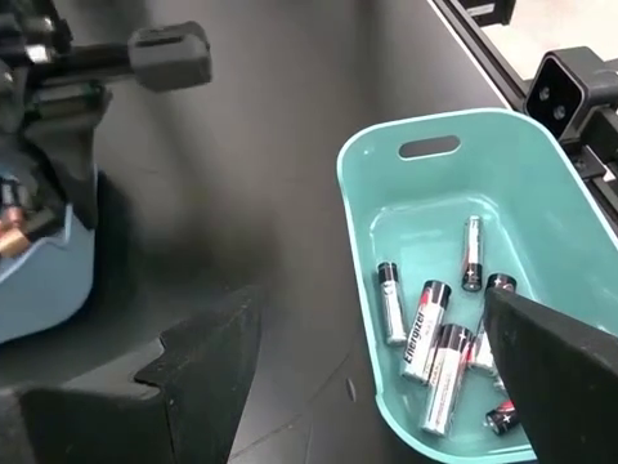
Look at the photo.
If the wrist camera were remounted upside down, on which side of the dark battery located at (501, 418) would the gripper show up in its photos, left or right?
right
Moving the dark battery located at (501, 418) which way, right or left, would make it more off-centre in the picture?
right
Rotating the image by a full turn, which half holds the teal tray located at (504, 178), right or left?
right
